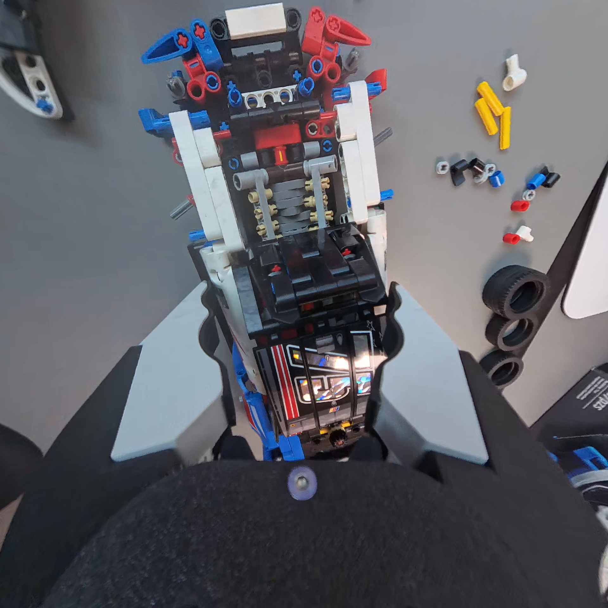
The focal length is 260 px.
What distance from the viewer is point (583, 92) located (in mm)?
168

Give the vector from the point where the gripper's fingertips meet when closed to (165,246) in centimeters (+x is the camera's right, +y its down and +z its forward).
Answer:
(-8.7, -2.2, 0.8)

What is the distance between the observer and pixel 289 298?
0.308ft

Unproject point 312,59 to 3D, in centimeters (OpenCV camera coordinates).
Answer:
(0.4, -11.0, 11.5)

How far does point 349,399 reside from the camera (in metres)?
0.145

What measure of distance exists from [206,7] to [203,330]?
0.151 metres

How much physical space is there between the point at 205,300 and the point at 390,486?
0.314 feet

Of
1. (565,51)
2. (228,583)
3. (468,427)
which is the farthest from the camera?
(565,51)

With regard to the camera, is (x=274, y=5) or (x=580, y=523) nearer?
(x=580, y=523)

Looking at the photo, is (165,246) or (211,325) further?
(165,246)

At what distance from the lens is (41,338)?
0.170 m

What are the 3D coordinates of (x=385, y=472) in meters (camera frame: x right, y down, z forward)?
(0.016, 0.034, 0.051)

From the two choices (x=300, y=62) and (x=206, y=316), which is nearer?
(x=206, y=316)

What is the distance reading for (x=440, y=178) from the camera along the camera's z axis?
17.5cm

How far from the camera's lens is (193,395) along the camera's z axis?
0.232 ft

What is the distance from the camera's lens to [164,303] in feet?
0.578

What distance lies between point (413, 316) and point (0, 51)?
0.204 meters

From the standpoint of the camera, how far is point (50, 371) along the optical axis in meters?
0.181

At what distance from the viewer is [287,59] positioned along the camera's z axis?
0.390 ft

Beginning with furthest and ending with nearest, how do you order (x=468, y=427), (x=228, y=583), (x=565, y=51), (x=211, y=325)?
1. (x=565, y=51)
2. (x=211, y=325)
3. (x=468, y=427)
4. (x=228, y=583)

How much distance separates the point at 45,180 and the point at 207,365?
14.7cm

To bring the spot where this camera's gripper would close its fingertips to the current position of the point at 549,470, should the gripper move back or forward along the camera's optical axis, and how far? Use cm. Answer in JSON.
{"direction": "back", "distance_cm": 9.7}

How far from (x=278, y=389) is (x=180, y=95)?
0.476 ft

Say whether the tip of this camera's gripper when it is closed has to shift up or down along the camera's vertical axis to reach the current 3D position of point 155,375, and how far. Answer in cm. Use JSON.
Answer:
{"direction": "down", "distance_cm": 3.6}

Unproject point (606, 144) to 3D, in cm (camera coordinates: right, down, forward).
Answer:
(22.1, -11.6, 18.6)

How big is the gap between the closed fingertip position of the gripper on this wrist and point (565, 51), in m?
0.211

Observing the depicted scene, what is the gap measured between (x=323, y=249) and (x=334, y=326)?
0.039 m
